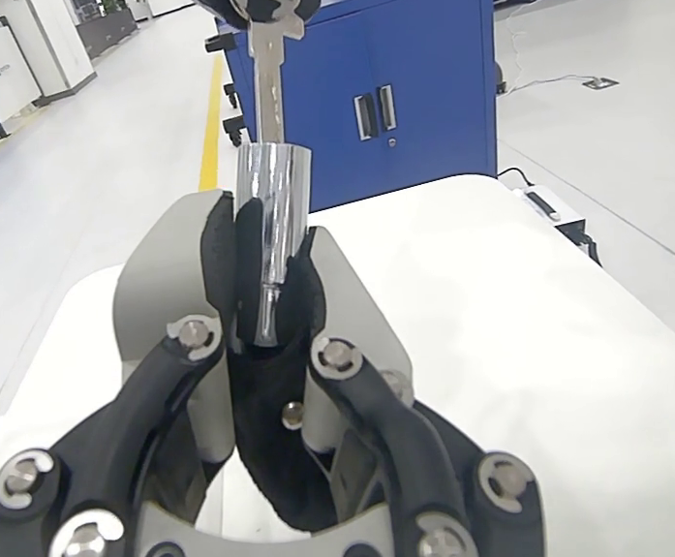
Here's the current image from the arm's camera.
What's the depth of the spot at pixel x=657, y=285 in this frame, in meters? A rough figure will do. Answer in a sentence.
I'd say 1.34 m.
What's the depth of the lock @ x=275, y=232 in this frame, in meters? A rough figure will do. Answer in a sentence.
I'd say 0.11 m.
What's the depth of the spot at pixel x=583, y=199 in this frame, in meters? A rough figure will do. Answer in a sentence.
I'd say 1.69 m.
